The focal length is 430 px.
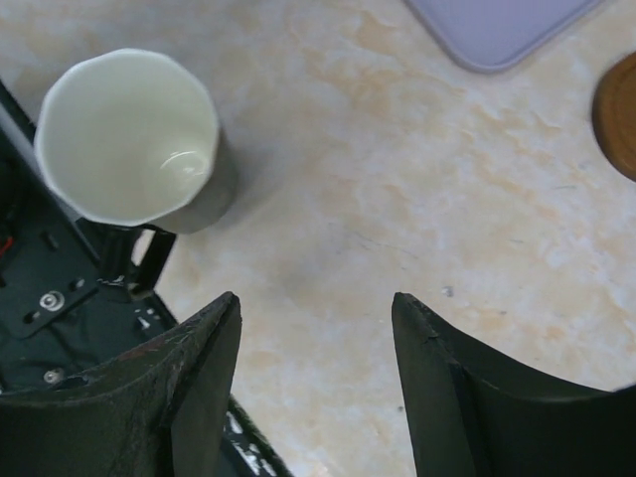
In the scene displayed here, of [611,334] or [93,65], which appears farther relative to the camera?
[611,334]

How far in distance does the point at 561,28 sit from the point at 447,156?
0.444 feet

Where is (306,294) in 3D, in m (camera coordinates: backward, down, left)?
(-0.307, 0.040, 0.008)

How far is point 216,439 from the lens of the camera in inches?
4.47

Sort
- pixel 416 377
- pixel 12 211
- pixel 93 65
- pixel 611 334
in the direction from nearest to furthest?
1. pixel 416 377
2. pixel 93 65
3. pixel 12 211
4. pixel 611 334

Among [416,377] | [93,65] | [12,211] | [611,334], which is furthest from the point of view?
[611,334]

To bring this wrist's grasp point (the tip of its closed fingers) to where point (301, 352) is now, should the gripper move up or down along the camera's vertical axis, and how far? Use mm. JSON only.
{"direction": "down", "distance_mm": 59}

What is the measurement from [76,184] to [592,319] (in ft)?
1.133

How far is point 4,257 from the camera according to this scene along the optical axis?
29.3 centimetres

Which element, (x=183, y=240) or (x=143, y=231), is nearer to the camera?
(x=143, y=231)

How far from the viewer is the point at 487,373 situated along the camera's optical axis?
7.7cm

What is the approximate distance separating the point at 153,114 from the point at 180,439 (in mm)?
216

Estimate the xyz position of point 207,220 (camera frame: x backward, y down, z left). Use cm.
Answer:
(-28.8, -1.2, 7.3)

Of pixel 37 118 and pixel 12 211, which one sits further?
pixel 37 118

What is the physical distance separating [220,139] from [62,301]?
171mm

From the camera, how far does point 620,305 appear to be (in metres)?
0.311

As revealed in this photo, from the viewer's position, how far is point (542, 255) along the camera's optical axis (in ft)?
1.029

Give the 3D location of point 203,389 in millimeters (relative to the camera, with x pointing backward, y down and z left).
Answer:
(-101, 35, 27)

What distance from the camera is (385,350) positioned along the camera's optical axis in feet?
0.997

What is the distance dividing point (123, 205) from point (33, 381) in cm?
16.3

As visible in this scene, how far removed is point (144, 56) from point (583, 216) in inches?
12.31

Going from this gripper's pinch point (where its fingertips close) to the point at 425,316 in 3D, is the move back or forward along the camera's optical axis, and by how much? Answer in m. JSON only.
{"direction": "back", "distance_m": 0.034}

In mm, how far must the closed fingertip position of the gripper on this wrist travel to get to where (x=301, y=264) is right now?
160

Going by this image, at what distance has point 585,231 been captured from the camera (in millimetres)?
316

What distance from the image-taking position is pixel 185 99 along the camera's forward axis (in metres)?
0.235

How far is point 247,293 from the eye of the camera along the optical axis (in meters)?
0.306

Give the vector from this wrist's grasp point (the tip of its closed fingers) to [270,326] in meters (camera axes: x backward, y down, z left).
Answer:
(-0.155, 0.041, 0.033)
